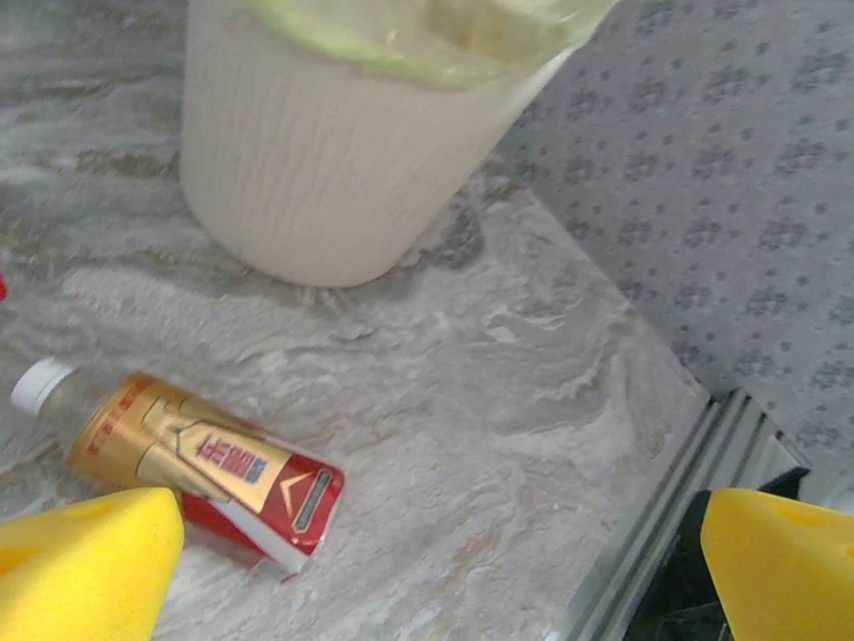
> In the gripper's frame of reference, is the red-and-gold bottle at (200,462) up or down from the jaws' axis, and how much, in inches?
In the tool frame, the vertical correction needed to align with the red-and-gold bottle at (200,462) is 4.5 in down.
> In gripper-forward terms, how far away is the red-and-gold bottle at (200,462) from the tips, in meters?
Depth-wise, along the approach, the red-and-gold bottle at (200,462) lies in front of the fingers by 0.146 m.
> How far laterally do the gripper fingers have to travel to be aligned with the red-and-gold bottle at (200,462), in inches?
Centering the tool tip on the red-and-gold bottle at (200,462) calls for a sideways translation of 5.0 in left.
